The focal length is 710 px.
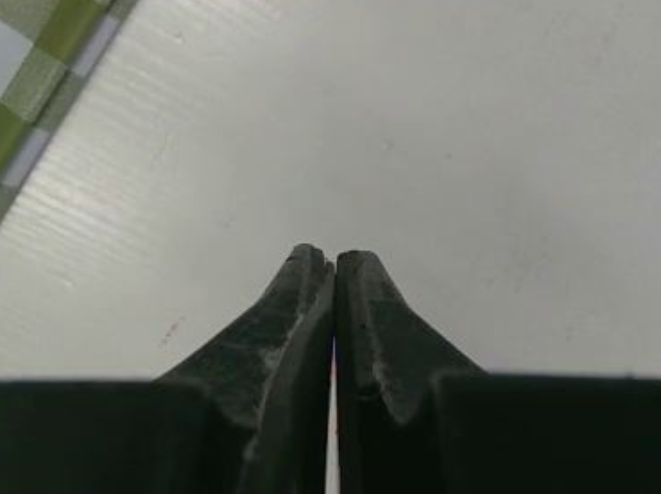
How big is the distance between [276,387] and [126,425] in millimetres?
43

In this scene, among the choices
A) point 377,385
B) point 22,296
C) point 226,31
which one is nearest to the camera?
point 377,385

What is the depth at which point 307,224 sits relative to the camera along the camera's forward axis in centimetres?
28.1

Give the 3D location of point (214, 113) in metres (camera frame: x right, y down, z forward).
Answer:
(-0.044, -0.051, 0.265)

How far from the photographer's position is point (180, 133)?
0.265 metres

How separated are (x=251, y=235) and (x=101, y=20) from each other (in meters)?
0.097

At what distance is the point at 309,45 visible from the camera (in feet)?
0.857

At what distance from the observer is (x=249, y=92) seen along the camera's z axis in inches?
10.38

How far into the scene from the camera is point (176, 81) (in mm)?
260

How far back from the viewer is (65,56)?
9.37 inches

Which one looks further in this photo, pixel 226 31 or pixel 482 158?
pixel 482 158

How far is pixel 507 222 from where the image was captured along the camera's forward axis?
0.950 ft

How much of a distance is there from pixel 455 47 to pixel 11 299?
0.649ft

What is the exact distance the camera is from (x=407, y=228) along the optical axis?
28.6 centimetres

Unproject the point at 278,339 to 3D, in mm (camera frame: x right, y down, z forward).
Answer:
(-7, 12, 93)

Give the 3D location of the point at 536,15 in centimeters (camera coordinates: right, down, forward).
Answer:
(8.1, -9.1, 26.7)

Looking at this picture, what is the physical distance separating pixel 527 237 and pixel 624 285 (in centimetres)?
5.1

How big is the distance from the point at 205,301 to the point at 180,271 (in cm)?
1.6

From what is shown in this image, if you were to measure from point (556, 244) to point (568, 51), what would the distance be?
3.15 inches

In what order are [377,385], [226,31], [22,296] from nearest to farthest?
[377,385], [226,31], [22,296]

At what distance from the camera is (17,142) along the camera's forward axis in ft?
0.802

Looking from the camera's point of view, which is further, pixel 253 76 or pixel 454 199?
pixel 454 199
